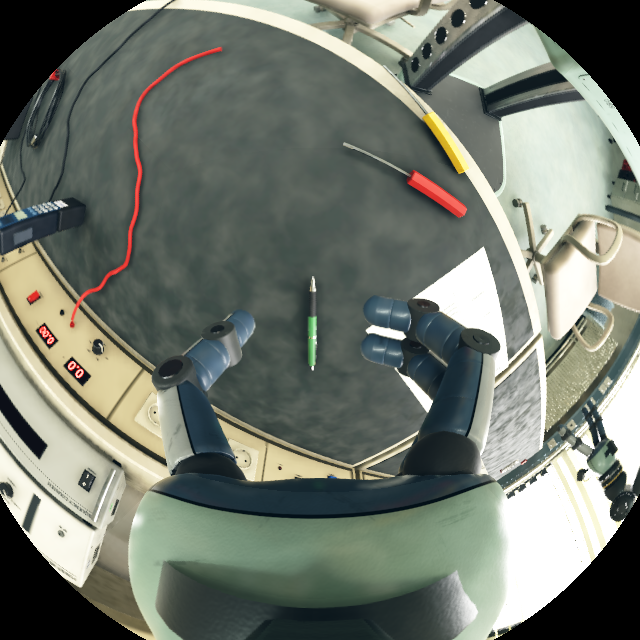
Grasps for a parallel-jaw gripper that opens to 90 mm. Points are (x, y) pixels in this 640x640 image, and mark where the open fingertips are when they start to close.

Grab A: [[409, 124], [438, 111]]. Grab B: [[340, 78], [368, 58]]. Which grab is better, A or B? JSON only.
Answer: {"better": "A", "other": "misses"}

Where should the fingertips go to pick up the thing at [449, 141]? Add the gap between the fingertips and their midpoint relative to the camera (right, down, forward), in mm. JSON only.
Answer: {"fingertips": [[415, 136], [448, 121]], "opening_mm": 59, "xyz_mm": [130, -222, 160]}

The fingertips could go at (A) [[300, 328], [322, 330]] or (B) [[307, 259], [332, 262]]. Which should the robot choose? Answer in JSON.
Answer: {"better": "A", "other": "misses"}

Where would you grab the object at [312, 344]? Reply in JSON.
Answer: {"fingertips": [[300, 329], [322, 330]]}

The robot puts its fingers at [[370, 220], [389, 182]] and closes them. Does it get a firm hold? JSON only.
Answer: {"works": false, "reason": "misses"}

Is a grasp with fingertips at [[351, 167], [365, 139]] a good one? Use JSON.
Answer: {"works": false, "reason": "off_balance"}

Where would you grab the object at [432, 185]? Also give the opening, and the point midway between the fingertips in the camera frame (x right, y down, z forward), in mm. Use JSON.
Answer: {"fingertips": [[401, 191], [414, 163]], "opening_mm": 39, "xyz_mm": [98, -159, 195]}

